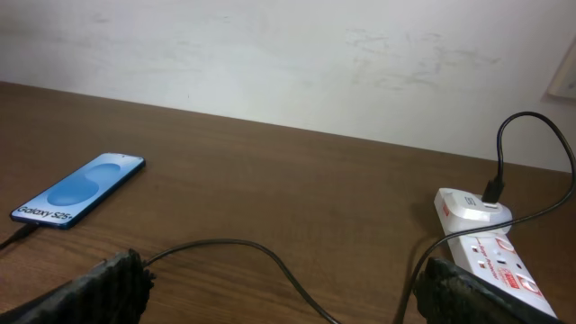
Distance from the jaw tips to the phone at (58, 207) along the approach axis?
21.7 centimetres
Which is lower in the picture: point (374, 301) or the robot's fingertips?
point (374, 301)
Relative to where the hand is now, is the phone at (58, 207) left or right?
left
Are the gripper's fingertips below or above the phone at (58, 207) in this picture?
below
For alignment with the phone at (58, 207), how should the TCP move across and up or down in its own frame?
27.1 centimetres left; 12.2 centimetres down
